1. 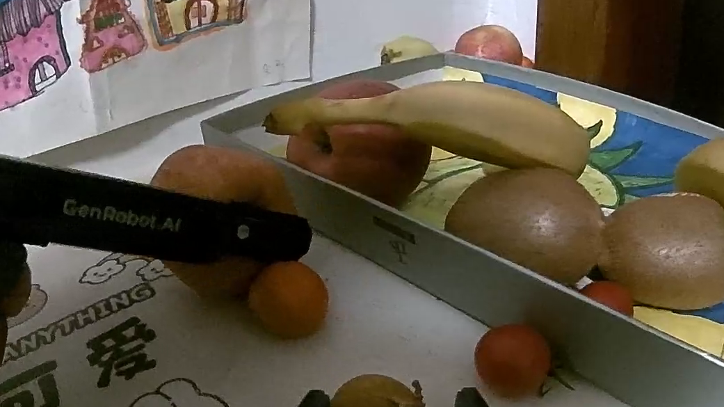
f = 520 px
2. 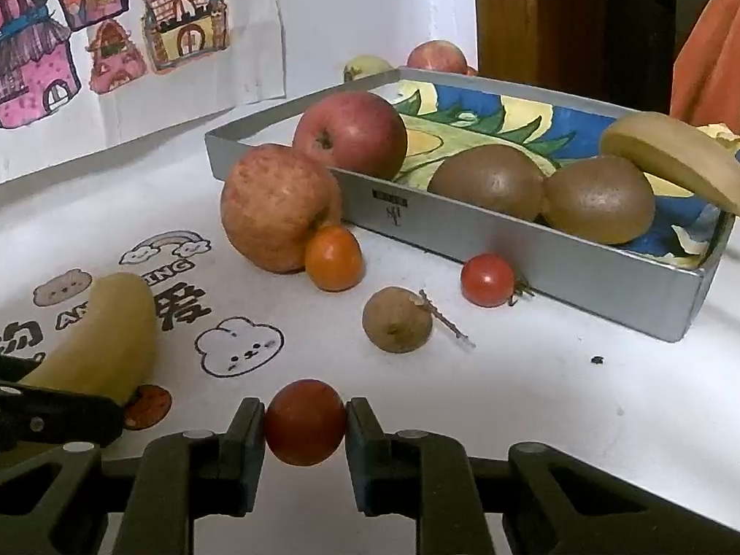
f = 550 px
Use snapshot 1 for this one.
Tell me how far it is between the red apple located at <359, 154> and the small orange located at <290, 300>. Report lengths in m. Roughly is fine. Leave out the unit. 0.08
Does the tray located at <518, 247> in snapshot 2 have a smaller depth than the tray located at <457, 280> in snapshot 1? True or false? False
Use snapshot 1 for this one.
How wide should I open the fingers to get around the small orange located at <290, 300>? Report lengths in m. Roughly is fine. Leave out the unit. 0.03
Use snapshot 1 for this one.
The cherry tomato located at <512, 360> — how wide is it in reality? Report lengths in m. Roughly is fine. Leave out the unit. 0.03
